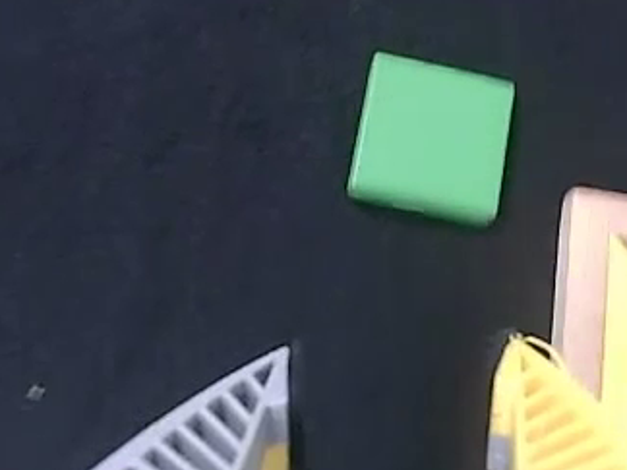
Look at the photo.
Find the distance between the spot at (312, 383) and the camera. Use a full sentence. The spot at (312, 383) lies at roughly 7.6 in from the camera.
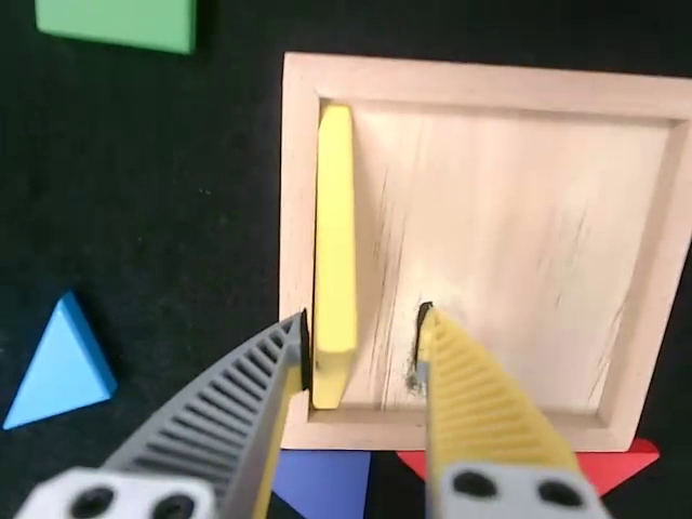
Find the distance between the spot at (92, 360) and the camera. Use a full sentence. The spot at (92, 360) lies at roughly 5.6 in from the camera.
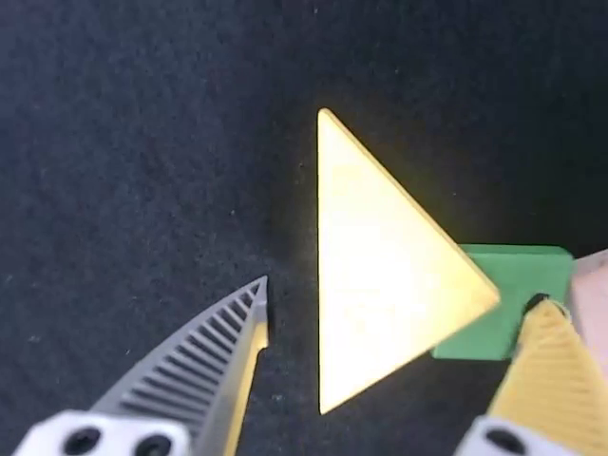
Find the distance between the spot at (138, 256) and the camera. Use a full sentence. The spot at (138, 256) lies at roughly 4.7 in from the camera.
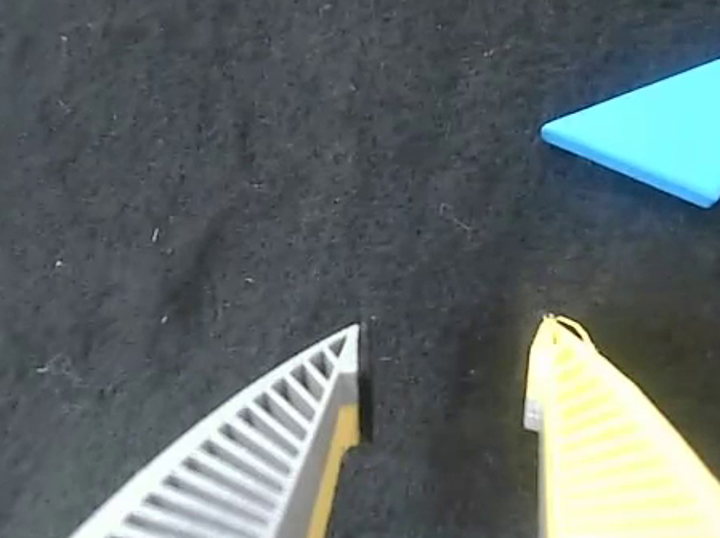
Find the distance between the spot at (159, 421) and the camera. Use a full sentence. The spot at (159, 421) lies at roughly 6.2 in from the camera.
